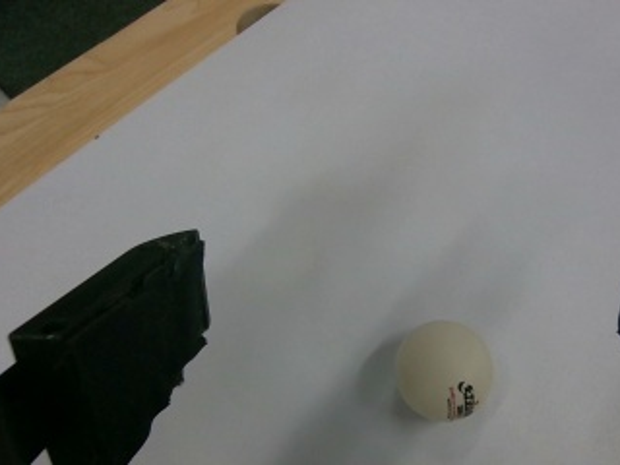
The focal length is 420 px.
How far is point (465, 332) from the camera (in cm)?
16.9
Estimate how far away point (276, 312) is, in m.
0.204
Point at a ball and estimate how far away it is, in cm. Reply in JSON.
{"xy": [444, 371], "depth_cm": 15.7}
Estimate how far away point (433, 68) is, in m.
0.276
